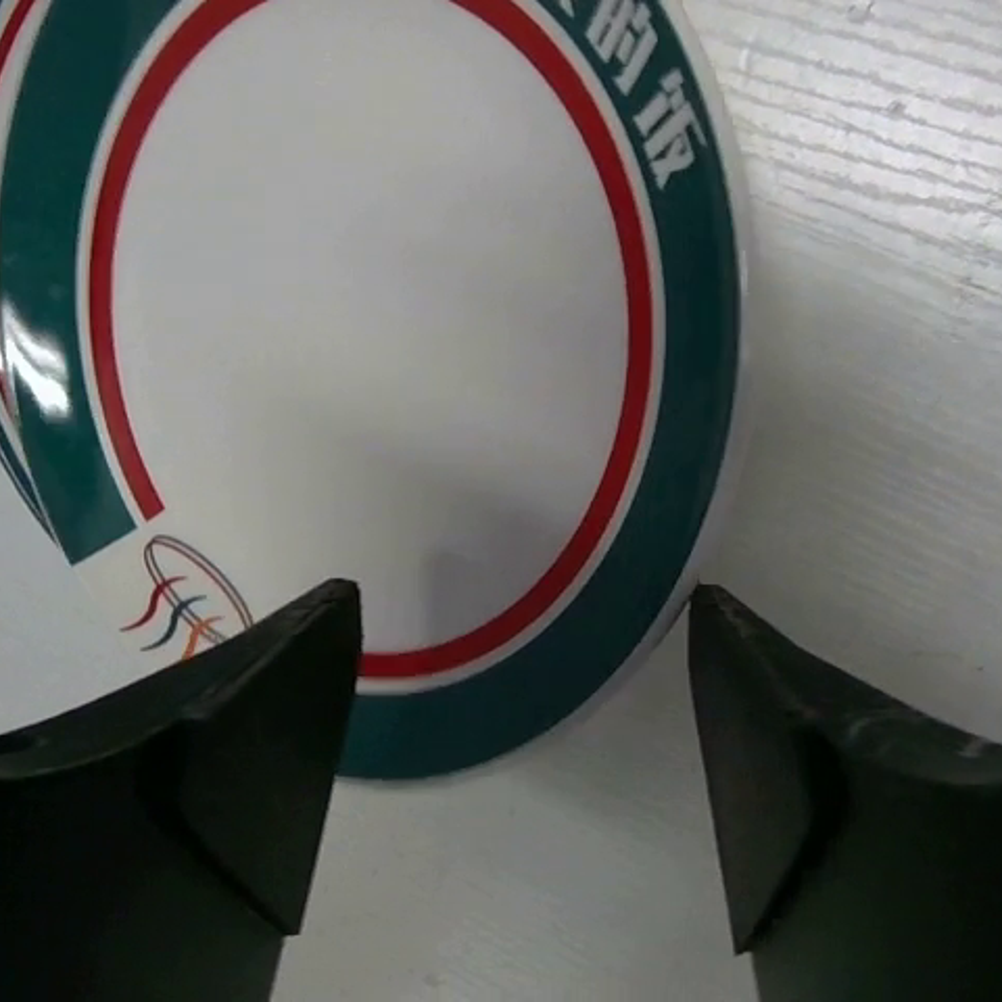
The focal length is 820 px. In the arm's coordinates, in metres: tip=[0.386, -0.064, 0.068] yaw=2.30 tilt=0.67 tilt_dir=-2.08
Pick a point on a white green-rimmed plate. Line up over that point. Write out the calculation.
White green-rimmed plate: at (380, 314)
Going straight down, the gripper lands at: (583, 527)
Offset right in the image ≈ -0.051 m
Offset up in the image ≈ 0.050 m
Image right, in the arm's axes = (cos(yaw), sin(yaw)) = (cos(2.30), sin(2.30)) = (-0.666, 0.746)
Image up, in the arm's axes = (-sin(yaw), cos(yaw)) = (-0.746, -0.666)
Move = offset right × image right + offset up × image up = -0.051 × (-0.666, 0.746) + 0.050 × (-0.746, -0.666) = (-0.003, -0.071) m
New position = tip + move = (0.386, -0.064) + (-0.003, -0.071) = (0.383, -0.135) m
Distance to move = √((-0.003)² + (-0.071)²) = 0.071 m
Lined up already (within 0.02 m)? 0.071 ≥ 0.02, so no
